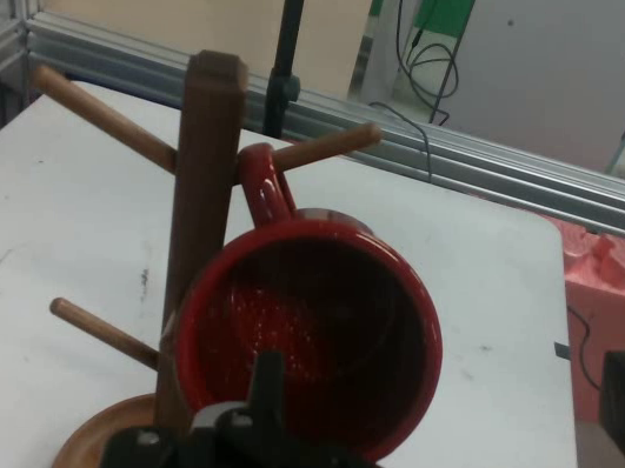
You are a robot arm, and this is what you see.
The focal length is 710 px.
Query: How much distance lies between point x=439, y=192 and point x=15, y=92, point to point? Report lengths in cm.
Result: 65.8 cm
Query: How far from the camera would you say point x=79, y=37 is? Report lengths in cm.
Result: 99.7 cm
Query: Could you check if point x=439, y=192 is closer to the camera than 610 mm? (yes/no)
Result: no
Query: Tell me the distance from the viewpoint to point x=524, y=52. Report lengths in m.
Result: 1.089 m
